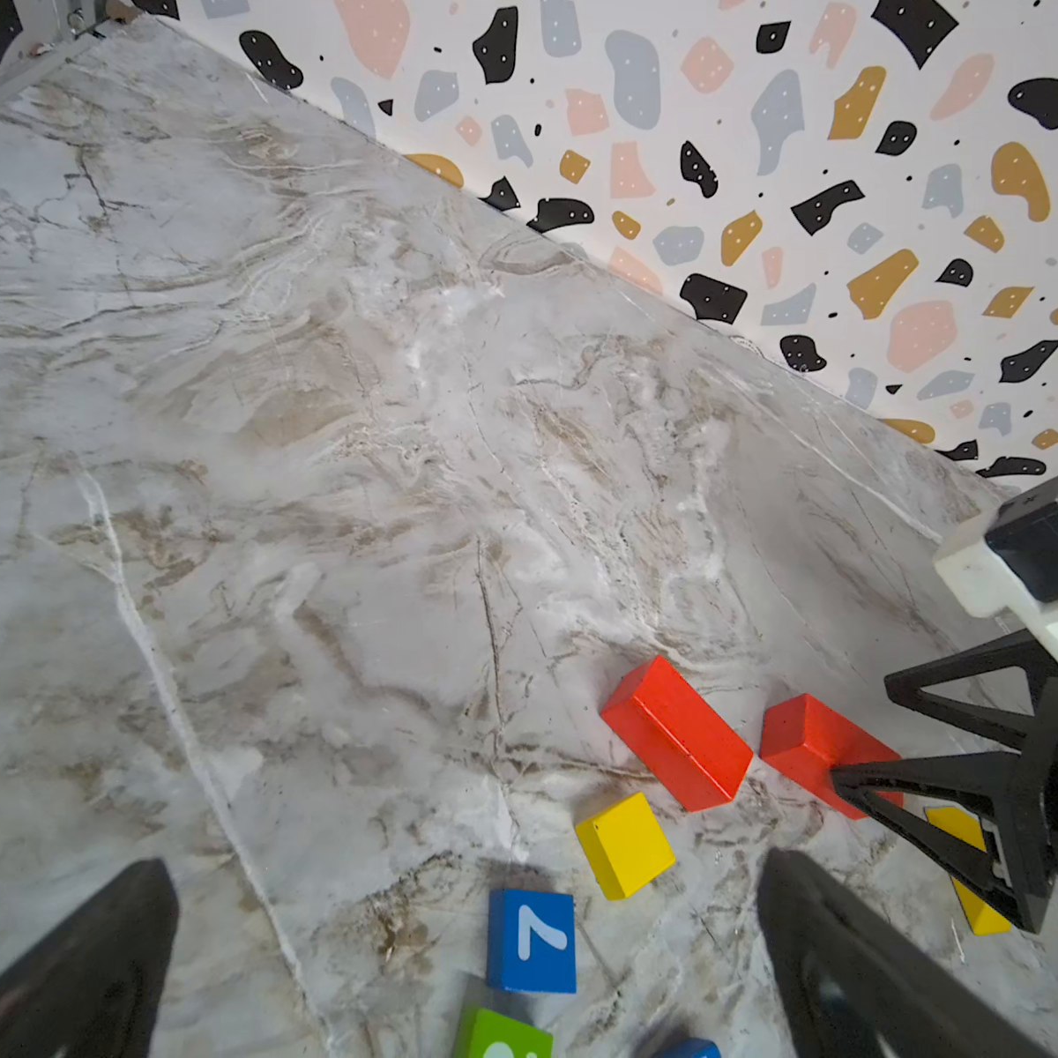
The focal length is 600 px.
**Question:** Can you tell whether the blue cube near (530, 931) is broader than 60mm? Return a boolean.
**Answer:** False

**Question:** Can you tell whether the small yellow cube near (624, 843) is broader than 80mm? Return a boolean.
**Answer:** False

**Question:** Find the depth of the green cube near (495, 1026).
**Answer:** About 202mm.

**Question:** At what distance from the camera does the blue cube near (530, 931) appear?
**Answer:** About 220mm.

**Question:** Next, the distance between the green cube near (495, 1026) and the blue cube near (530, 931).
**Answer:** About 30mm.

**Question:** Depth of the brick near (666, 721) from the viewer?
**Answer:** About 267mm.

